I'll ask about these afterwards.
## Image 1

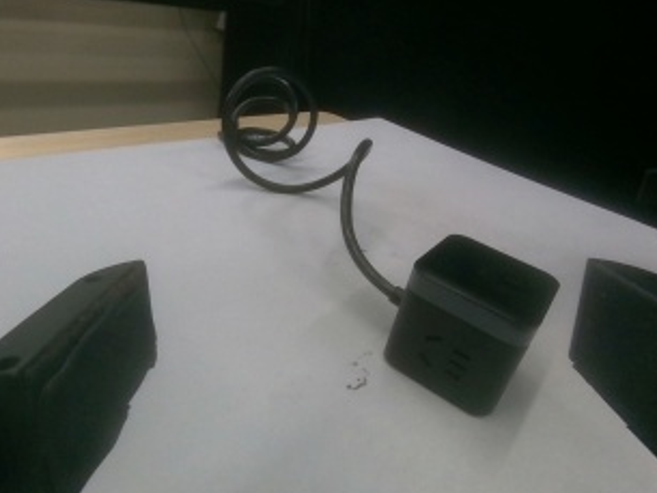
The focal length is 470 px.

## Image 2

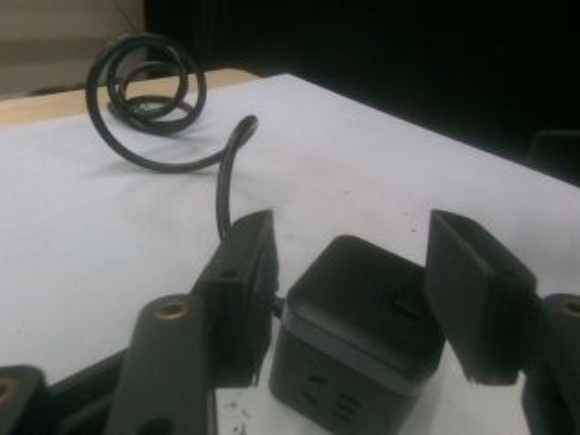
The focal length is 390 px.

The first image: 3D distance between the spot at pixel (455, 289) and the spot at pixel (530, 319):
3.2 cm
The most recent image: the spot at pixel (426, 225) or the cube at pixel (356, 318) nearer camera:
the cube at pixel (356, 318)
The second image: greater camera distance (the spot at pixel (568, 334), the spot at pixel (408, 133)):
the spot at pixel (408, 133)
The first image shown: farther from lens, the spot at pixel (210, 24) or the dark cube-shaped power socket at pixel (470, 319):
the spot at pixel (210, 24)
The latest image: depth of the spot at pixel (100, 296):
20.5 cm
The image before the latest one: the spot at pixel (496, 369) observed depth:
20.3 cm
